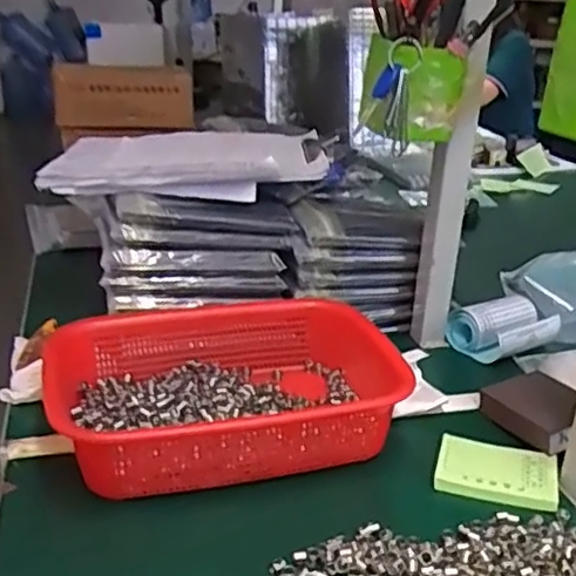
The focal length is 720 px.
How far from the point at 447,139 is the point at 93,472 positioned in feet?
1.50

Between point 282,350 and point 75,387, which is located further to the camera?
point 282,350

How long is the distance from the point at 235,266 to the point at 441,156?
242 mm

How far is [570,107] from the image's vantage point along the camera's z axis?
438 mm

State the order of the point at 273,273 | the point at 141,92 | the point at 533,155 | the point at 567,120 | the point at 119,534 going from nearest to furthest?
the point at 567,120
the point at 119,534
the point at 273,273
the point at 141,92
the point at 533,155

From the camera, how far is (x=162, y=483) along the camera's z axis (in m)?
0.54

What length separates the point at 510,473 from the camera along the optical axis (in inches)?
22.87

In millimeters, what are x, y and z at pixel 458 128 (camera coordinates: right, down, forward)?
(166, -154, 723)

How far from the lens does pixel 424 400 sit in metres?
0.67

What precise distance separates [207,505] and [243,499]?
32 millimetres

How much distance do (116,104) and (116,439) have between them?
1.13 m

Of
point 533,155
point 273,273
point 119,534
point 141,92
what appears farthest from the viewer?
point 533,155

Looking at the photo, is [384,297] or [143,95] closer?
[384,297]

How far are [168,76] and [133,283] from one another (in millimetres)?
875

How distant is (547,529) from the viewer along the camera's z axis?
51.0 centimetres

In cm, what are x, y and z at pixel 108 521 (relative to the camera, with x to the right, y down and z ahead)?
(-15.1, 19.6, 59.4)

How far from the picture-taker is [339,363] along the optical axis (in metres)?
0.72

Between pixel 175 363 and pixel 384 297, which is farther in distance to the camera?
pixel 384 297

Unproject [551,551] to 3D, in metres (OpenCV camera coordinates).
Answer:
(0.182, 0.181, 0.475)

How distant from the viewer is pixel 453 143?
73.2cm

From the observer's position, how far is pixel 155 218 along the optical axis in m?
0.76

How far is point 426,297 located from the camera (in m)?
0.83

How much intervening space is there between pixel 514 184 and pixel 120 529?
4.484 feet
